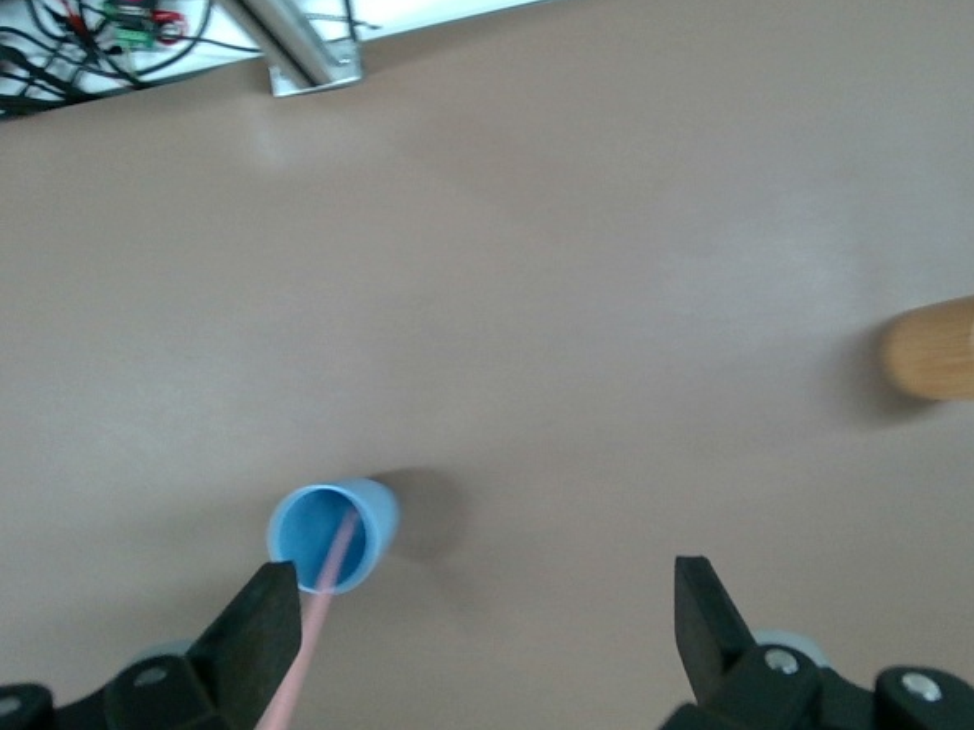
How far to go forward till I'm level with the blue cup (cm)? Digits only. 32.6
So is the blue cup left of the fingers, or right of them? left
